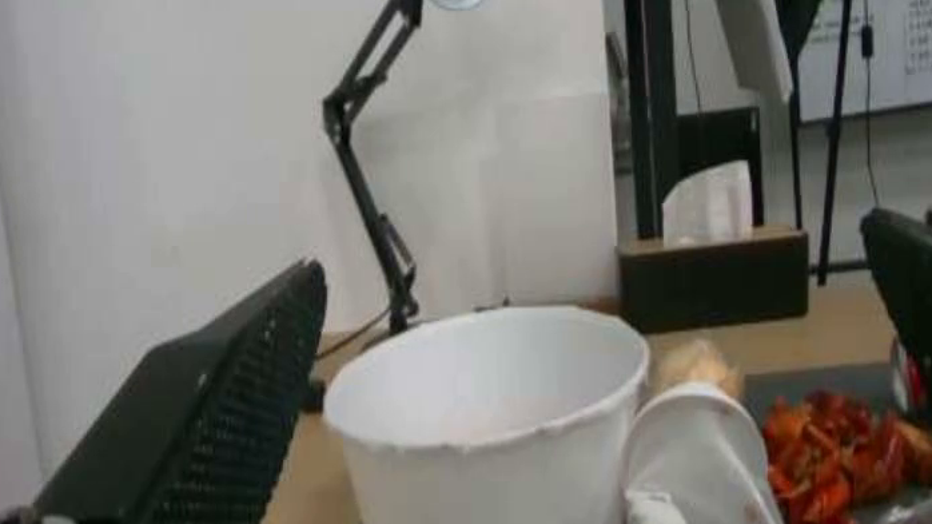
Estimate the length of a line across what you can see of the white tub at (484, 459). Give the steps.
True size ≈ 17.1 cm
Edge pixels: (357, 496), (632, 418)
Apparent size = √((632 − 357)² + (496 − 418)²) = 286 px
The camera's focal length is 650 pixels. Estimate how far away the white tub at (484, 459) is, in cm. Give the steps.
Depth = focal length × true size / apparent size = 650 × 17.1 / 286 = 38.9 cm
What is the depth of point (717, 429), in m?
0.39
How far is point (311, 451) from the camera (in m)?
0.61
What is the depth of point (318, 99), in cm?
90.4
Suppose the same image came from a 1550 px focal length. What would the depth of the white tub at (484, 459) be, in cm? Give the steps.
Depth = focal length × true size / apparent size = 1550 × 17.1 / 286 = 92.7 cm
